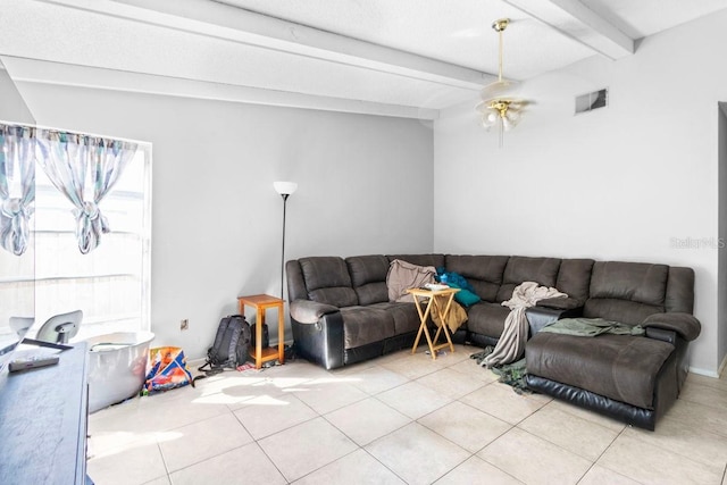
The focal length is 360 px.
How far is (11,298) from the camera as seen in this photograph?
1.55 meters

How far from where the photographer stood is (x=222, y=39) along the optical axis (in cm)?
265

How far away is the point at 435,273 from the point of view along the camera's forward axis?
4551 mm

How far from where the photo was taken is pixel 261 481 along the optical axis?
1.87 metres

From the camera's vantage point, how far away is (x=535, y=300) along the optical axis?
3.73 meters

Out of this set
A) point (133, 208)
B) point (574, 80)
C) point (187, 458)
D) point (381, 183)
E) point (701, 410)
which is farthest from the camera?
point (381, 183)

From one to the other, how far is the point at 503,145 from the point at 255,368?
3.93 metres

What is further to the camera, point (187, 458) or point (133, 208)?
point (133, 208)

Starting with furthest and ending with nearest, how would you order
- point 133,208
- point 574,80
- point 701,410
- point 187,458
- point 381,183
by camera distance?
point 381,183 → point 574,80 → point 133,208 → point 701,410 → point 187,458

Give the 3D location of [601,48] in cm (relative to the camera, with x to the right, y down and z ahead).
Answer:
(220, -180, 335)

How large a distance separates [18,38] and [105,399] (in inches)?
99.7

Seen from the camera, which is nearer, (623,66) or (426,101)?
(623,66)

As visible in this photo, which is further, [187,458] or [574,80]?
[574,80]

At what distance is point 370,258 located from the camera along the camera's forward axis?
4508 millimetres

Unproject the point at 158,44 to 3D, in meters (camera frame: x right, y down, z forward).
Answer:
(-1.50, -1.45, 2.66)

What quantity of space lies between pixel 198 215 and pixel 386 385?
2.38m

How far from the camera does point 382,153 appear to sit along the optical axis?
5000 millimetres

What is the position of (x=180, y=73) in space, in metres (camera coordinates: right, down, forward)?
(-1.58, -1.46, 3.12)

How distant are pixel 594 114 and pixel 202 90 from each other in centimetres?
394

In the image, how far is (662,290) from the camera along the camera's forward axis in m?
3.17

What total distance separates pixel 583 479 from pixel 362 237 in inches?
135

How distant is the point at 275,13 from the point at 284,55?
1.32 ft

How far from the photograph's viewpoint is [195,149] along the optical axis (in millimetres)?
3498
